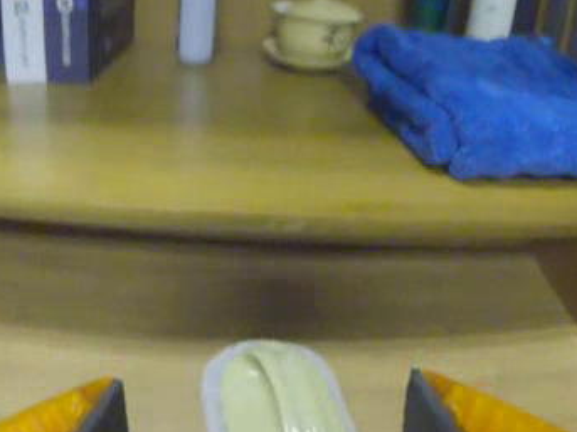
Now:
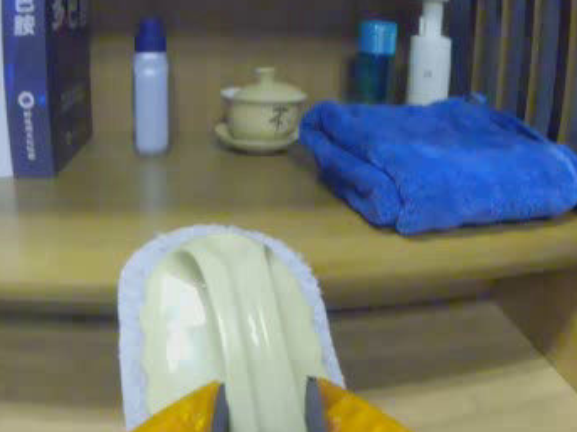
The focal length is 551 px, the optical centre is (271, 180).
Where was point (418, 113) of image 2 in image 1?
[480, 48]
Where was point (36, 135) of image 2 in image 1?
[73, 40]
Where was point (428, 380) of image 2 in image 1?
[456, 333]
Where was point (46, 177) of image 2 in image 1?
[81, 83]
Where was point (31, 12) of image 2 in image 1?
out of view
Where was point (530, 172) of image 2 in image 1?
out of view
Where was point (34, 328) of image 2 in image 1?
[55, 245]
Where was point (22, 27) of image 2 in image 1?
out of view
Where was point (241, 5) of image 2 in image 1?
out of view
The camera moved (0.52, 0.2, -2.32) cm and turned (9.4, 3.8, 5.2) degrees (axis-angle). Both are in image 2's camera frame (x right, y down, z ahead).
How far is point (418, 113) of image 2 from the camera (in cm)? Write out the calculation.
Match in image 1: (480, 48)
Lens distortion: too large to triangulate
Estimated depth ≈ 44.9 cm
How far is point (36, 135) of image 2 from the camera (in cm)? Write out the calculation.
Match in image 1: (73, 40)
Lens distortion: too large to triangulate
Estimated depth ≈ 40.6 cm
